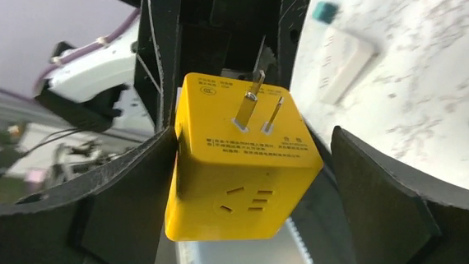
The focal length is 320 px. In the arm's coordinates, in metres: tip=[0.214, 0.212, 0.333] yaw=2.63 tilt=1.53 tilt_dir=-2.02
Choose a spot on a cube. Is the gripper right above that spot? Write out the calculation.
Cube: pixel (239, 156)
Going straight down, the gripper lands at: (253, 136)
Gap right in the picture: about 0.008 m, ignoring height (the point only appears left of the landing spot because of the viewpoint)
Gap up in the picture: about -0.016 m
Picture right, in the arm's axes = (cos(yaw), sin(yaw)) = (cos(2.63), sin(2.63)) = (-0.872, 0.490)
Picture up, in the arm's axes = (-sin(yaw), cos(yaw)) = (-0.490, -0.872)
Move = gap right * picture right + gap up * picture up = 0.008 * (-0.872, 0.490) + (-0.016) * (-0.490, -0.872) = (0.001, 0.018) m
Target = tip + move = (0.214, 0.212) + (0.001, 0.018) = (0.215, 0.230) m
Length of the move = sqrt(0.001^2 + 0.018^2) = 0.018 m
Lined up (within 0.02 m)? 0.018 < 0.02, so yes
